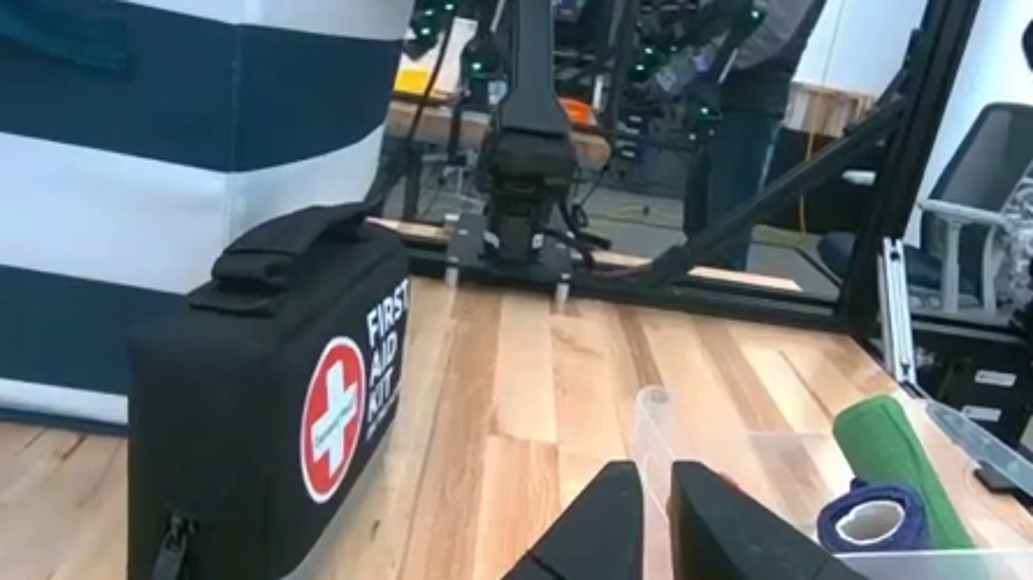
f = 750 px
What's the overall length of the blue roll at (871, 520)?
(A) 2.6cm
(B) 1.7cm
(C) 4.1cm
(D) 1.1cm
C
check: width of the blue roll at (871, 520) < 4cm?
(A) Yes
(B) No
A
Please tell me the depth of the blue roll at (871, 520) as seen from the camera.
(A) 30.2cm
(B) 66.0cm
A
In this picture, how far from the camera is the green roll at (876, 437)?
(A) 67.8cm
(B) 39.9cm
B
